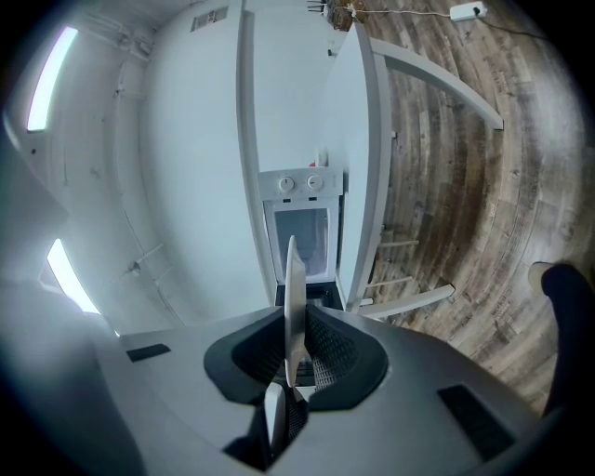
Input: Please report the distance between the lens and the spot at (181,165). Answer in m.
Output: That's 1.30 meters.
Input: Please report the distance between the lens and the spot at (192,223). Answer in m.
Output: That's 1.61 meters.
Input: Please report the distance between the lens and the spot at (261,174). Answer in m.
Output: That's 0.36 meters.
